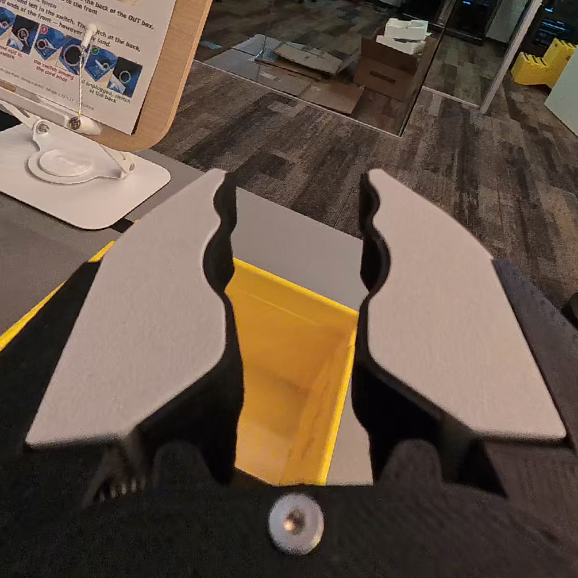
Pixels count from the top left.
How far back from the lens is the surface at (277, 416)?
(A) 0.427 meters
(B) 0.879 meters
A
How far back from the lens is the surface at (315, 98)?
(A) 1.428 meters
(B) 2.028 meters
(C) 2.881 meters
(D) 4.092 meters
C
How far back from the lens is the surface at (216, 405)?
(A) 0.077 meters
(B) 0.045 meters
A
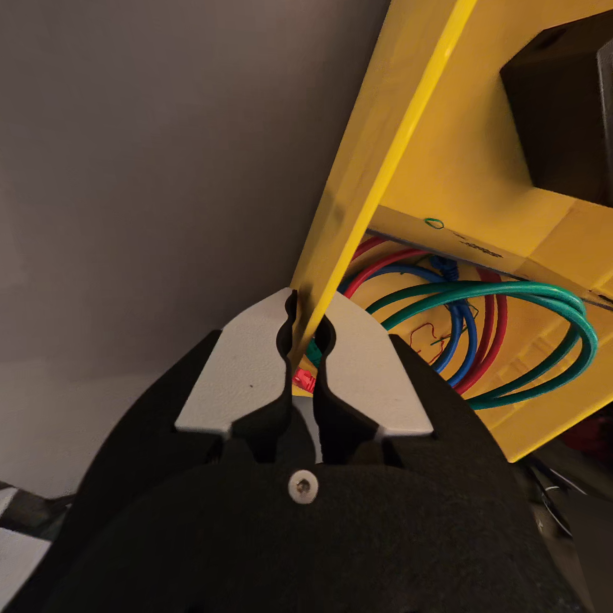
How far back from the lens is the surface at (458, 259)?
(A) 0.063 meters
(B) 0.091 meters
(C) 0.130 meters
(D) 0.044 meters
C
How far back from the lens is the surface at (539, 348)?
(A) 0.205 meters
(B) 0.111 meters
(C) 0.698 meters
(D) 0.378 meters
A
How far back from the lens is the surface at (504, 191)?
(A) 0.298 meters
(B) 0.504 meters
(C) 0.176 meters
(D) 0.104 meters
C
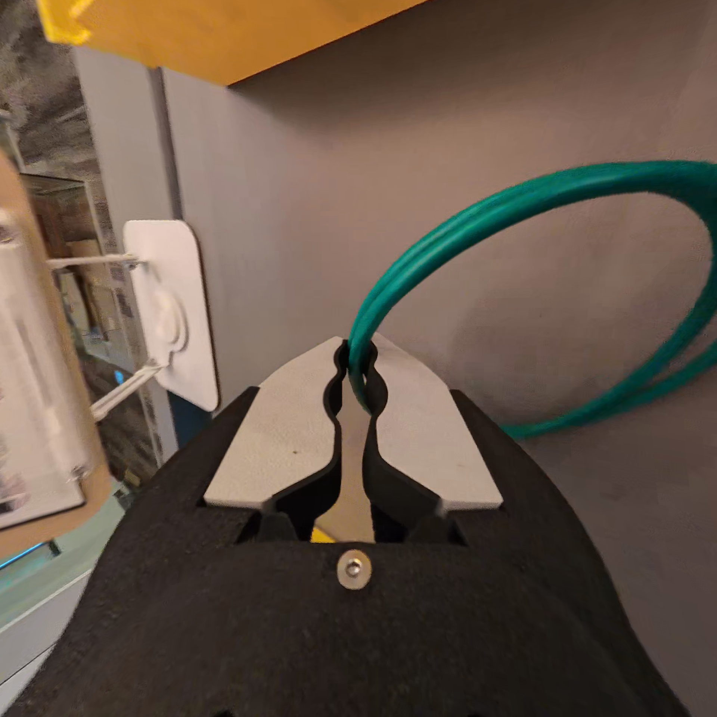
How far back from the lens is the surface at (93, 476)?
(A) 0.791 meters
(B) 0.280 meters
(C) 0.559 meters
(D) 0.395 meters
B
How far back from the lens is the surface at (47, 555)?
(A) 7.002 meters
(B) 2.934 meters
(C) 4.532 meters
B
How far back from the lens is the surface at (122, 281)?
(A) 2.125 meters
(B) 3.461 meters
A
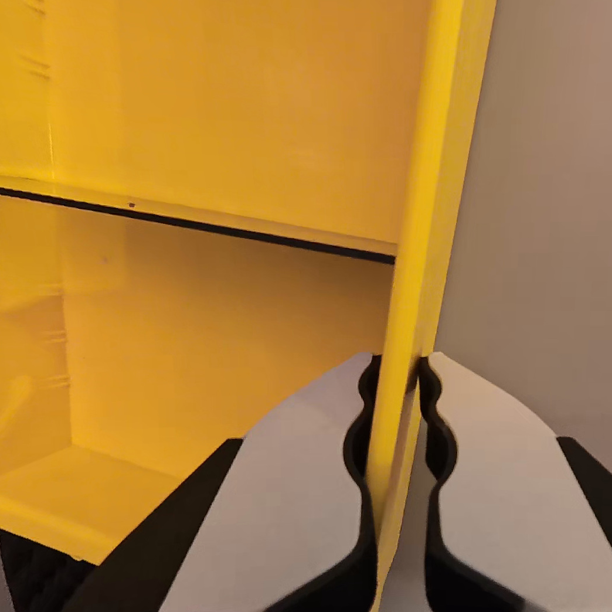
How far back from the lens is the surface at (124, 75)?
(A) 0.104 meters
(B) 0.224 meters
B
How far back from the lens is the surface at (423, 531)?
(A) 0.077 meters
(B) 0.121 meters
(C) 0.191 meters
C
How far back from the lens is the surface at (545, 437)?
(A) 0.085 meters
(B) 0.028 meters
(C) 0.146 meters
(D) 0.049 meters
A
